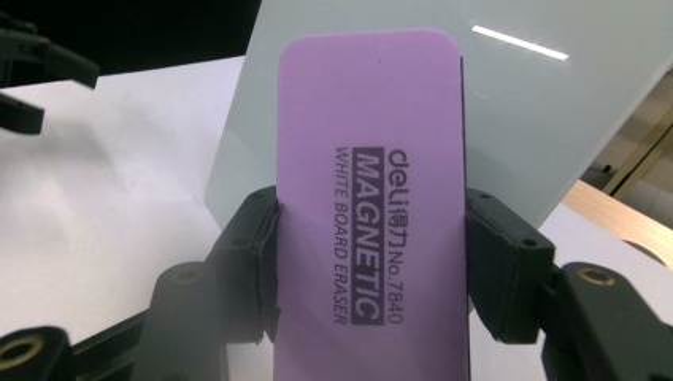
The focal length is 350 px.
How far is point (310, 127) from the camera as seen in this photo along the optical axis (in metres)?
0.090

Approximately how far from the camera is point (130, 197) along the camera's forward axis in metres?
0.291

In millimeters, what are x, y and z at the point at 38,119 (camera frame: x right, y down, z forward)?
(-200, -47, 230)

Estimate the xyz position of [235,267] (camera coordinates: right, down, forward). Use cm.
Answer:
(-2.1, 1.6, 7.1)

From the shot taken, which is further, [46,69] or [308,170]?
[46,69]

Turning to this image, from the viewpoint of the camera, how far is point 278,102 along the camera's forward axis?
3.62 inches

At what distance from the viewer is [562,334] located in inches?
2.49

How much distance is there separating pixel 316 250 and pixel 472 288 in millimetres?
39

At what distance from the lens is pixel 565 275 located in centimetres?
6.4

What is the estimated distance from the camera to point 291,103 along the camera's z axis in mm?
91

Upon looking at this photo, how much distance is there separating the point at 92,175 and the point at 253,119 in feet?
0.585

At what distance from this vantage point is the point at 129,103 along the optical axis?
0.408 metres

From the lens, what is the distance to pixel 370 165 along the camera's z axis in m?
0.087

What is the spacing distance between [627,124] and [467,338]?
1.464 meters

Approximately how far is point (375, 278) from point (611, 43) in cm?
10.5

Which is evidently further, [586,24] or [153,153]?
[153,153]

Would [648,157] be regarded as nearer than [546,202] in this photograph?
No

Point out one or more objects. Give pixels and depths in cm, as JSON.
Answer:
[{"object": "purple magnetic whiteboard eraser", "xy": [373, 207], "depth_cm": 8.6}]
